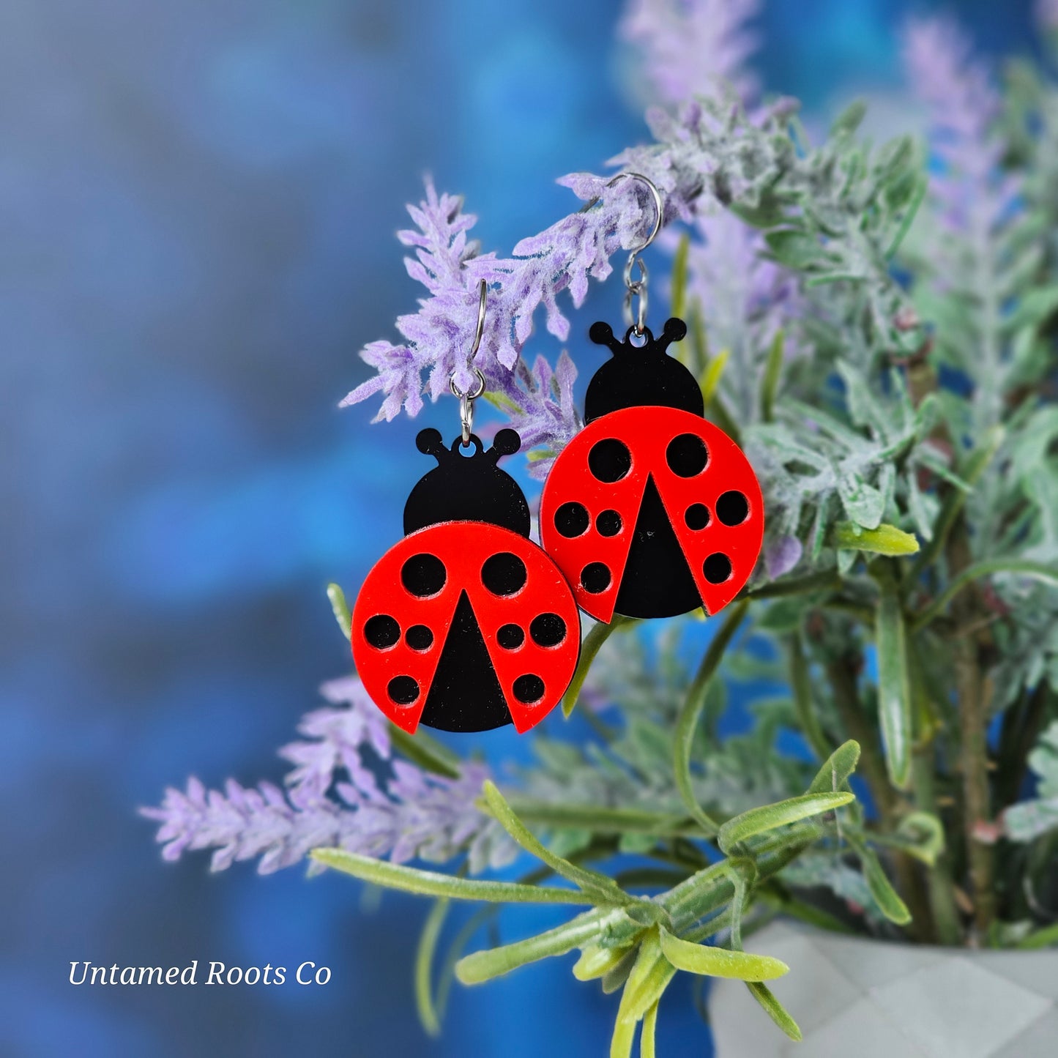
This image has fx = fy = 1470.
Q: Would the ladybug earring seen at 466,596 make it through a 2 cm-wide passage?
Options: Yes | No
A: No
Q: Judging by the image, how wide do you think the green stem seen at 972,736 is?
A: 0.4 cm.
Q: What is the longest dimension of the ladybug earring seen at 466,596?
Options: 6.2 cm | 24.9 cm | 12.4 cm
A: 6.2 cm
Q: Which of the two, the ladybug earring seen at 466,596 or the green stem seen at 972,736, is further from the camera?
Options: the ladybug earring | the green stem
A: the green stem
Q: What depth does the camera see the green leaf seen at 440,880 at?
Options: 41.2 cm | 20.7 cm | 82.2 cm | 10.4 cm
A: 20.7 cm
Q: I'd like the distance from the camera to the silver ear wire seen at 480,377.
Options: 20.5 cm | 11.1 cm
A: 20.5 cm
